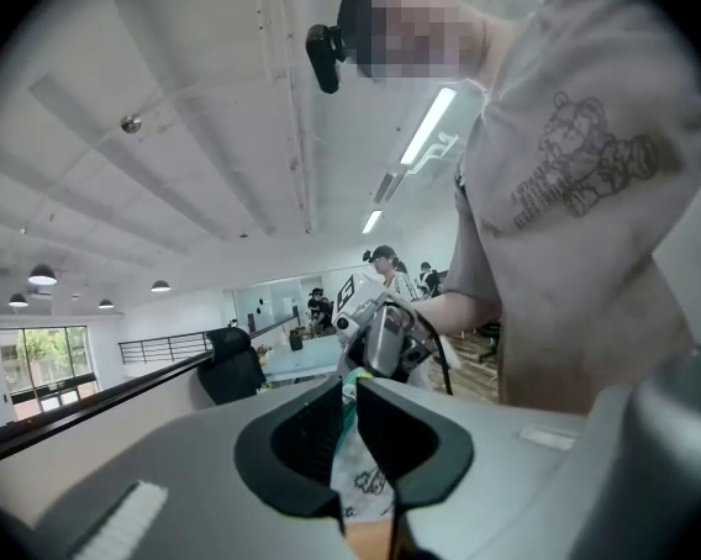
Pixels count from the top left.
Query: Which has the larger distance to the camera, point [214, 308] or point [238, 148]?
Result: point [214, 308]
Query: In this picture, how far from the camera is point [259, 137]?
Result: about 203 centimeters
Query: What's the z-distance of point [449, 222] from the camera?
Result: about 355 centimeters
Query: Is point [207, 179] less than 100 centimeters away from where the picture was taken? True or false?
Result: false
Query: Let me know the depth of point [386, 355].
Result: about 16 centimeters
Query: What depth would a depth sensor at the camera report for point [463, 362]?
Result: about 216 centimeters
